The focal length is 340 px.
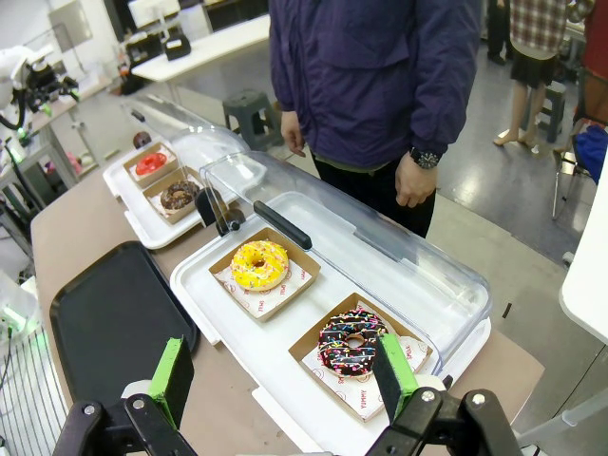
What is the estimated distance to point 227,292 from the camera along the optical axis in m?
0.539

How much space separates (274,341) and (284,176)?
319 millimetres

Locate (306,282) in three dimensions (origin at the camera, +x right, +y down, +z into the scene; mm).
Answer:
(3, 73, 522)

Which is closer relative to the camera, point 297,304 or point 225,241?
point 297,304

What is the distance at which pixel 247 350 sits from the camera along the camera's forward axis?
1.570 ft

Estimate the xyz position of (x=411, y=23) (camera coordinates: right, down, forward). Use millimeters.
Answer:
(173, -341, 462)

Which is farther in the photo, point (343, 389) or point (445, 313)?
point (445, 313)

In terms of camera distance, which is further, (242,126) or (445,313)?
(242,126)

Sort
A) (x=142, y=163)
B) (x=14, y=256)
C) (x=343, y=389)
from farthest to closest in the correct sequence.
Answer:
(x=14, y=256) > (x=142, y=163) > (x=343, y=389)

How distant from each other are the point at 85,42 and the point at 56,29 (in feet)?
1.578

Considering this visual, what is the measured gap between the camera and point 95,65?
3.476 m

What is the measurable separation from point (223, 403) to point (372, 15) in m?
0.617

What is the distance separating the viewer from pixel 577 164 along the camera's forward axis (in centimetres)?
140.0

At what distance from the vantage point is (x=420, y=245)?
20.52 inches

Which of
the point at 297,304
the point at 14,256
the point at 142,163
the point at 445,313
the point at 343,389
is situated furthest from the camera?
the point at 14,256

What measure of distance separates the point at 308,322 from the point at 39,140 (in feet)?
5.655

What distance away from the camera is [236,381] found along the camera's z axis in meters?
0.451

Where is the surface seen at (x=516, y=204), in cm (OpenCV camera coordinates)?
(122.3, -17.5, 172.1)

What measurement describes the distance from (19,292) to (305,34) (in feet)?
3.286

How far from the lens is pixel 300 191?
66.9 cm

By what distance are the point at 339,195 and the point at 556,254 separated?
4.922ft

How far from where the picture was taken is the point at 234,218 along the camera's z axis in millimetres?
609

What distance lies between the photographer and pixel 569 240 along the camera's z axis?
147.7 centimetres
